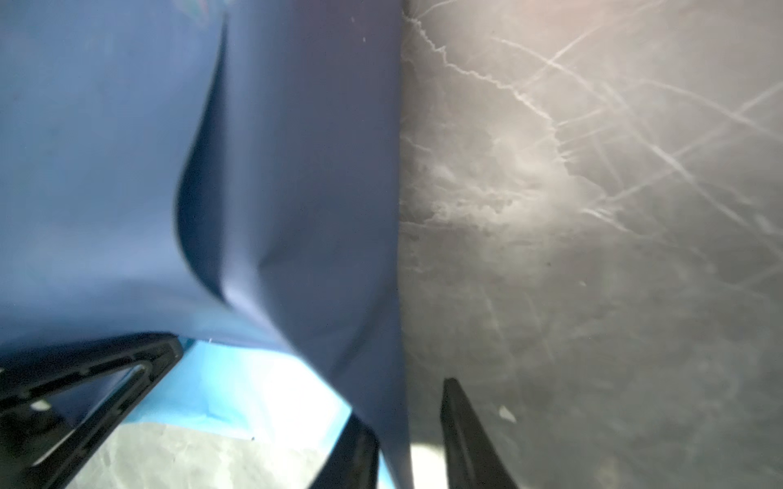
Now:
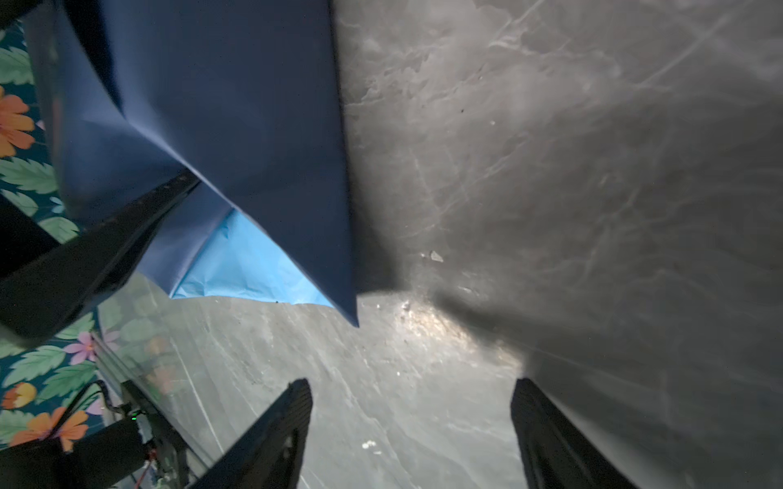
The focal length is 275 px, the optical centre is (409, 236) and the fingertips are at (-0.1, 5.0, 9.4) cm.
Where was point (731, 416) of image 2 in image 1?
out of view
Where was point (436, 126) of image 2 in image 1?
[517, 272]
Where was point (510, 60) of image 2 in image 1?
[604, 231]
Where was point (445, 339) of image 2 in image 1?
out of view
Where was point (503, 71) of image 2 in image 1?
[596, 238]
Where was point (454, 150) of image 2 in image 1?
[537, 301]
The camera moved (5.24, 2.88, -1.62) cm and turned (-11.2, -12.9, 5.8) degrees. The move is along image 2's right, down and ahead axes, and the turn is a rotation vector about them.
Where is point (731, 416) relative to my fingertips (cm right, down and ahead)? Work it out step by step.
Match in image 1: out of view, so can't triangulate
Depth ≈ 7.5 cm
Right of the camera ≈ 8.8 cm
Down from the camera ≈ 4.7 cm
From the fingertips = (right, down, depth) - fingertips = (8.8, 4.7, 7.5) - (-0.1, 5.0, 9.4) = (8.9, -0.3, -1.9) cm
Would closing now pinch that exact spot? no
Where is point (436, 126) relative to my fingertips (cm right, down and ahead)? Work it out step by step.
Match in image 1: (517, 272)
Lens distortion: small
Without the rotation = (517, 272) rotated by (11.2, 12.9, -5.8) degrees = (597, 203)
Disparity in x = 597 - 436 = 161 px
Pixels from centre = 597 - 409 = 188 px
Depth = (focal length × move right - pixels from centre × move ahead) / disparity = (275 × 5.24 - 188 × (-1.62)) / 161 = (1441 - (-304.56)) / 161 = 1745.56 / 161 = 10.8 cm
Right of the camera ≈ 1.1 cm
Down from the camera ≈ -4.1 cm
From the fingertips = (right, down, depth) - fingertips = (1.1, -4.1, 10.8) - (-0.1, 5.0, 9.4) = (1.2, -9.1, 1.4) cm
Would closing now pinch that exact spot? no
